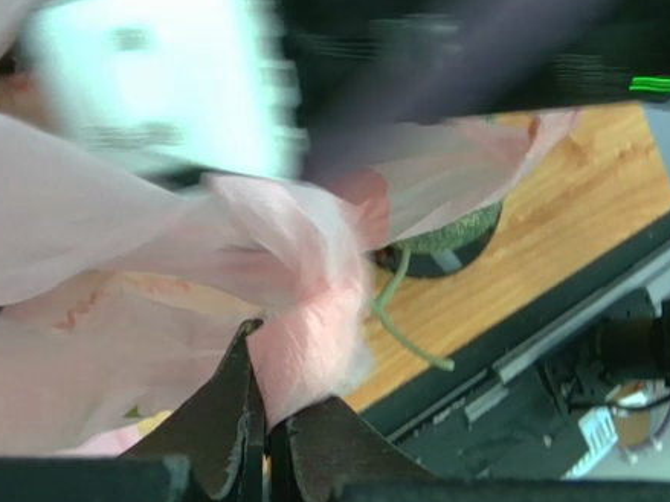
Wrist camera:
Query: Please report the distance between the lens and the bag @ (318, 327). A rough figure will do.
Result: Estimated at 102 millimetres.
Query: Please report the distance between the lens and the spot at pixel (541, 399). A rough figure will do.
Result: Estimated at 622 millimetres.
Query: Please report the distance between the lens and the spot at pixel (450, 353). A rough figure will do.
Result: Estimated at 577 millimetres.
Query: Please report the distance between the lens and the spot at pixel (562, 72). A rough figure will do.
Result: Estimated at 183 millimetres.
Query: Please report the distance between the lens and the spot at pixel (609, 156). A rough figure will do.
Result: Estimated at 767 millimetres.
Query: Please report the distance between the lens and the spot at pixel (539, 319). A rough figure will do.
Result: Estimated at 652 millimetres.
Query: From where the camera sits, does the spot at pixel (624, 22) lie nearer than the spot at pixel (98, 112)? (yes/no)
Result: no
